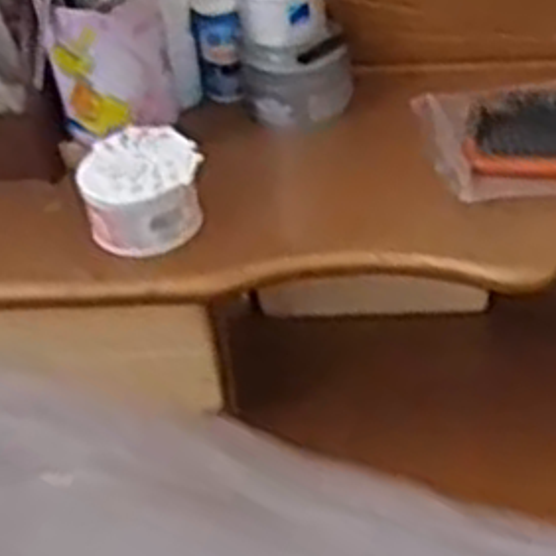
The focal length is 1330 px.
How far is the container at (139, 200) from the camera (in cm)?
79.4
